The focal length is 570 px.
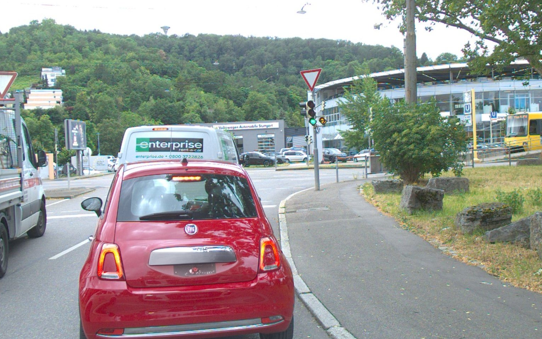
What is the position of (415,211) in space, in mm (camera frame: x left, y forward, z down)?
(-2818, 11065, 782)

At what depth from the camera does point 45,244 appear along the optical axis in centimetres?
1020

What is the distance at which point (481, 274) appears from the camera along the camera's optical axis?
6.74 m

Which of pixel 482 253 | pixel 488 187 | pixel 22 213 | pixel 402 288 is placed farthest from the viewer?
pixel 488 187

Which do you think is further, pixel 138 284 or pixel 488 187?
pixel 488 187

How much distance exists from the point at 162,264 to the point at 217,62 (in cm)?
4444

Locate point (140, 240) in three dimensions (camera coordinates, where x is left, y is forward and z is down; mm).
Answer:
(924, 4061, 481)

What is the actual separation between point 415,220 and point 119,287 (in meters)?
7.55

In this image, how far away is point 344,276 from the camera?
681cm

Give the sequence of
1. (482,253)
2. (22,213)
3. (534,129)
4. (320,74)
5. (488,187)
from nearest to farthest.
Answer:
(482,253) < (22,213) < (488,187) < (320,74) < (534,129)

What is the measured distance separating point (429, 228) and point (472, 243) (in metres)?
1.54

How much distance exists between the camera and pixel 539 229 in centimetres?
735

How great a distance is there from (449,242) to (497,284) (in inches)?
95.0

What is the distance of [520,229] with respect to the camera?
26.3 ft

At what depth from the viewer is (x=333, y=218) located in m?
11.9

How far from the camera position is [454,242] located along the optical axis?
8.48 m

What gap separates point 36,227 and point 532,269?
327 inches

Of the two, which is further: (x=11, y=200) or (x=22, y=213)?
(x=22, y=213)

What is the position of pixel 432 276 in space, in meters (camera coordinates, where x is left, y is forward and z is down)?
(-1.87, 6.60, 1.19)

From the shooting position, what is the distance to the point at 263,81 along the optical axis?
3677 cm

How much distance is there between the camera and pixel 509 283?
619cm

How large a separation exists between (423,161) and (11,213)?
1273 centimetres

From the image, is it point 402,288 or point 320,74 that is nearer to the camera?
point 402,288
